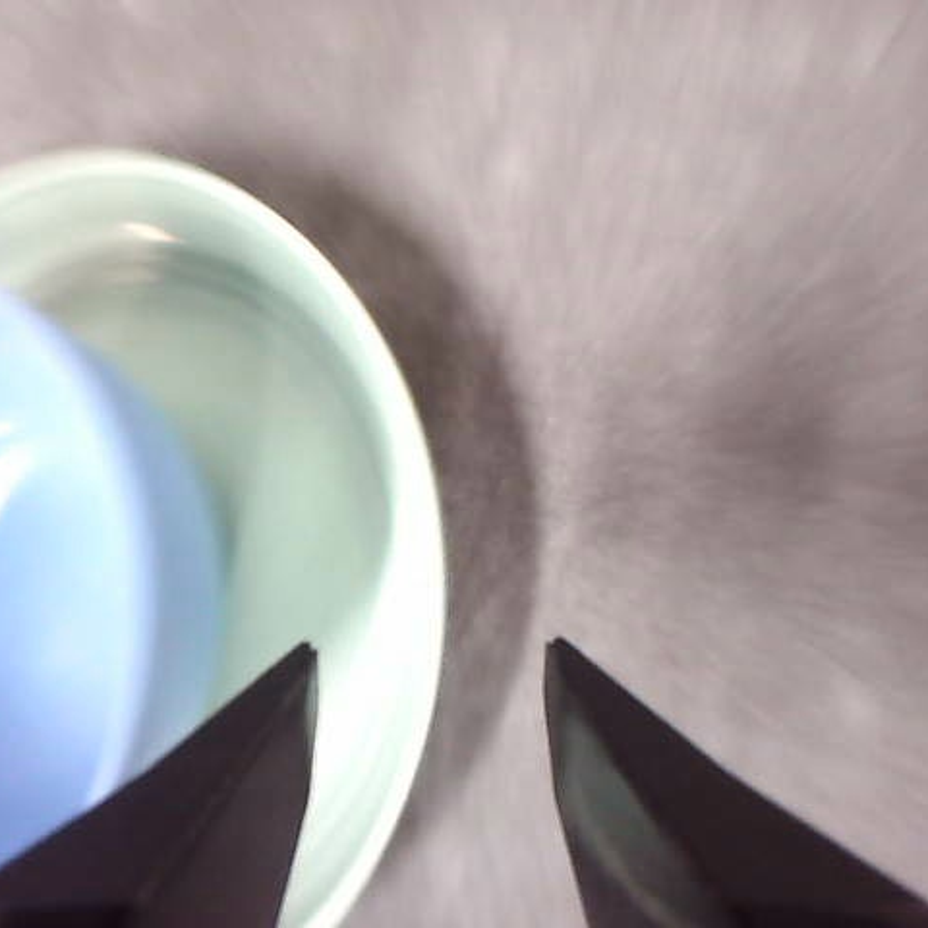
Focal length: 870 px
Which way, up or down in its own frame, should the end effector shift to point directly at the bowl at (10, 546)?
down

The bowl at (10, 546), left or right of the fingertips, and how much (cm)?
left: 10.8 centimeters

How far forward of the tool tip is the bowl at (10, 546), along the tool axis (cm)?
9.8 centimeters

